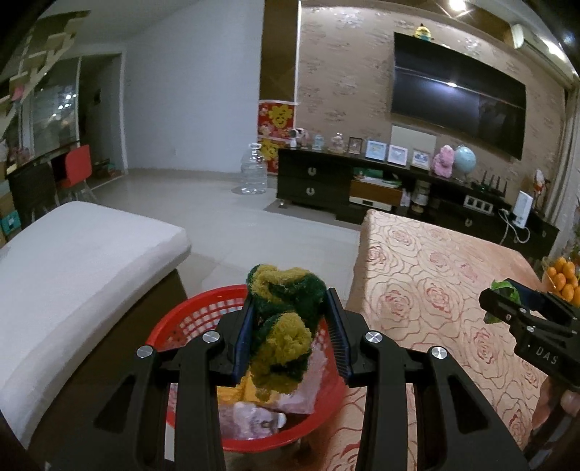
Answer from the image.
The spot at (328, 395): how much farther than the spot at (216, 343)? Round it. About 0.08 meters.
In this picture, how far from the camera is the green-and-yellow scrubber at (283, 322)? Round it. About 0.09 meters.
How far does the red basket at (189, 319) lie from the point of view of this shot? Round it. About 0.25 meters.
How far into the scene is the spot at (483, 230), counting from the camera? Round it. About 1.08 meters.
